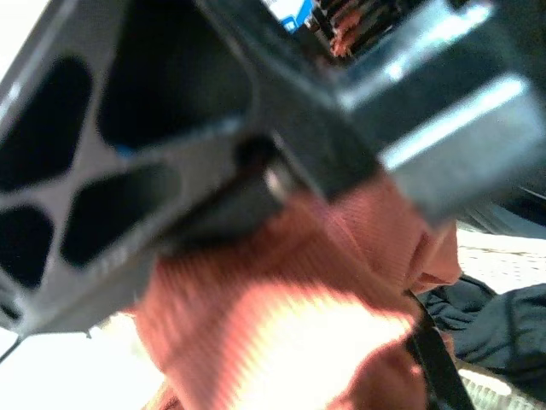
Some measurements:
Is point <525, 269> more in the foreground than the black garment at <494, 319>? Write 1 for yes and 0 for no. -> 0
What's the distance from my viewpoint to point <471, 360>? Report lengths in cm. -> ~27.5 cm
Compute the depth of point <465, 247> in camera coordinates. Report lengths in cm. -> ~36.1 cm
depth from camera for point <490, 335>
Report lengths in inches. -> ~10.5 in
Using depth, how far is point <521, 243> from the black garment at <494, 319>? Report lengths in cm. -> ~10.6 cm
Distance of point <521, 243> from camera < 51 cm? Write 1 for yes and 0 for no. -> 1
